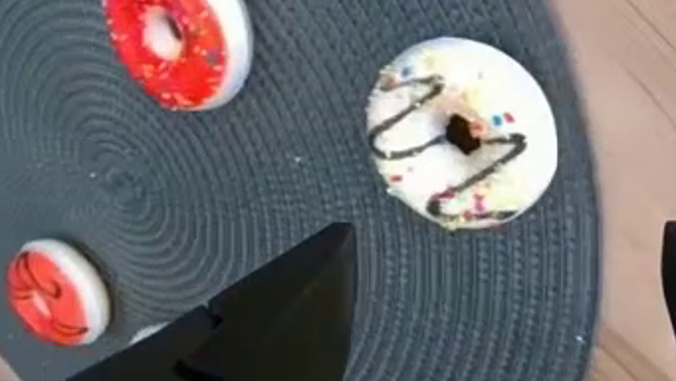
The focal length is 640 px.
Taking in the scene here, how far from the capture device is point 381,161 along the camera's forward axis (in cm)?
16.3

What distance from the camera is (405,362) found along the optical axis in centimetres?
22.0

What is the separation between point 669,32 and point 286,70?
110 mm

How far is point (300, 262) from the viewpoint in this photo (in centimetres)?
9.1

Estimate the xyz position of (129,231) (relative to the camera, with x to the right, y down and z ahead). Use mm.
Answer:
(-80, 15, 278)

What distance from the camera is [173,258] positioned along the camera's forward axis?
26.9 centimetres

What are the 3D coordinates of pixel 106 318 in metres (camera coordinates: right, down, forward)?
(-0.096, 0.054, 0.303)

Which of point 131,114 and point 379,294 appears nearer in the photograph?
point 379,294

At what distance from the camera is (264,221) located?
23.0cm

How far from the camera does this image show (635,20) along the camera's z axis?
133 mm

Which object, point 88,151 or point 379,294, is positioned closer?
point 379,294

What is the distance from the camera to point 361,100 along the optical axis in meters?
0.185

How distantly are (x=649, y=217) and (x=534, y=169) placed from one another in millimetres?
34

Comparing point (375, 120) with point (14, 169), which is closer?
point (375, 120)

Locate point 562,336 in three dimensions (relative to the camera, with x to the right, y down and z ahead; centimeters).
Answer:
(6.4, 4.2, 17.9)

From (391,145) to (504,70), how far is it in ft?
0.116

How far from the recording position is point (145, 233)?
27.2cm

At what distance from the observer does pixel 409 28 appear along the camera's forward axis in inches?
6.52

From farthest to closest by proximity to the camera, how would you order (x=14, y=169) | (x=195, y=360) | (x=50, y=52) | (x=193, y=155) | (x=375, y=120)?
(x=14, y=169)
(x=50, y=52)
(x=193, y=155)
(x=375, y=120)
(x=195, y=360)

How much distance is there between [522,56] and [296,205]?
95 millimetres

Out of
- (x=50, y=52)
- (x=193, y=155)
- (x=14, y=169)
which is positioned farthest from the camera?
(x=14, y=169)

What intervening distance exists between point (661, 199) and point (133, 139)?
0.604ft

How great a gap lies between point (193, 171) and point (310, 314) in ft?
0.541
